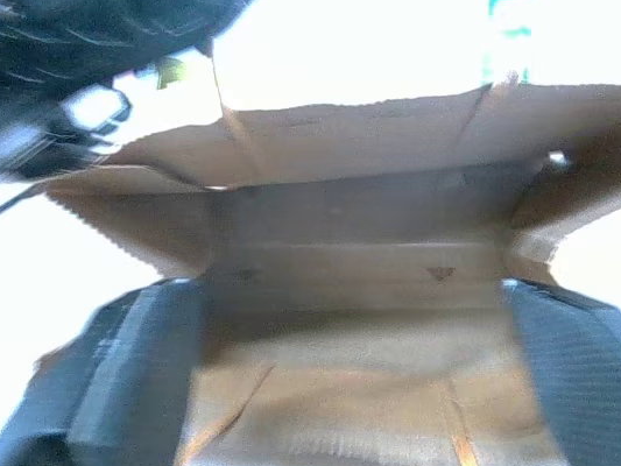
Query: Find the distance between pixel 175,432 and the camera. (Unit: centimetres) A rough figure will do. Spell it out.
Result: eight centimetres
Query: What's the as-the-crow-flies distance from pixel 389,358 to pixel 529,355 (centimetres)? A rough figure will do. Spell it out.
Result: five centimetres
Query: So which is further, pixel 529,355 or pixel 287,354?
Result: pixel 287,354
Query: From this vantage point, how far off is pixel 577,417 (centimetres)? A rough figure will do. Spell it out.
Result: seven centimetres
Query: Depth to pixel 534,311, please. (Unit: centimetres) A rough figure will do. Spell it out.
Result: nine centimetres
